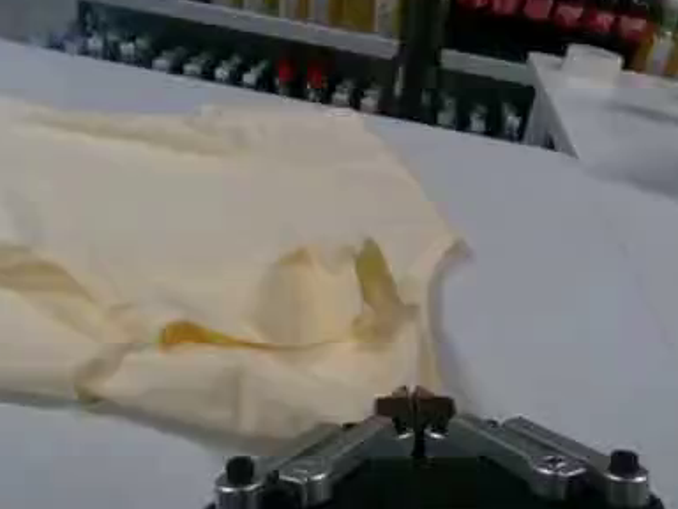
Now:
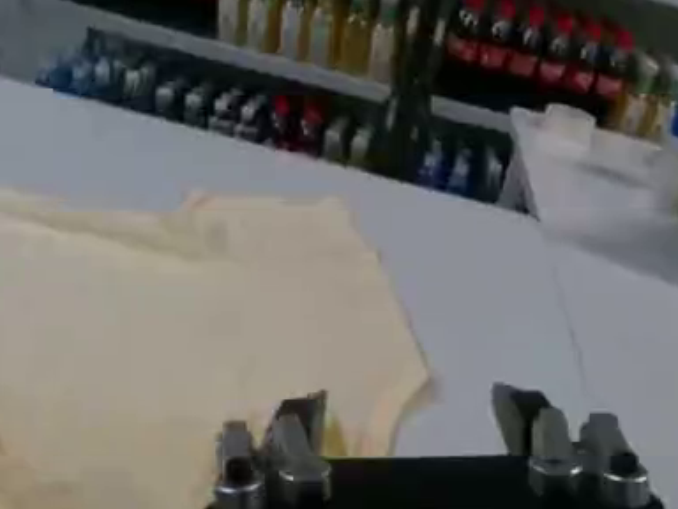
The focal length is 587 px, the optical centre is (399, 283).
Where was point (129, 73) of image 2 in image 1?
[124, 44]
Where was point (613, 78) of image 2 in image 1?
[636, 18]
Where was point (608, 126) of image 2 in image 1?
[634, 68]
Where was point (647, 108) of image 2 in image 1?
[673, 47]
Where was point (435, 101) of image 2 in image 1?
[445, 55]
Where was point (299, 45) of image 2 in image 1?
[299, 2]
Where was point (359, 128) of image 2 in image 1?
[367, 89]
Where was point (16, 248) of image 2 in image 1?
out of view
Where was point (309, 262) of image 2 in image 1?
[326, 205]
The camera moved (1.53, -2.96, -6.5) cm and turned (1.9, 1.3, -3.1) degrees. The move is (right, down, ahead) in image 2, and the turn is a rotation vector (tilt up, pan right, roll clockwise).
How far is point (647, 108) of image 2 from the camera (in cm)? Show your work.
In image 1: (673, 47)
Lens distortion: small
With the camera's turn undone = (673, 47) rotated by (-1.9, -1.3, 3.1) degrees = (665, 86)
Disparity in y = 86 - 108 = -22 px
Pixels from centre = 86 - 283 = -197 px
Depth = (focal length * move down - pixels from centre * move ahead) / disparity = (587 * (-2.96) - (-197) * (-6.5)) / (-22) = (-1737.52 - 1280.5) / (-22) = -3018.02 / (-22) = 137.2 cm
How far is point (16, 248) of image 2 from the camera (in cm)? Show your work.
In image 1: out of view, so can't triangulate
Depth: about 43.7 cm
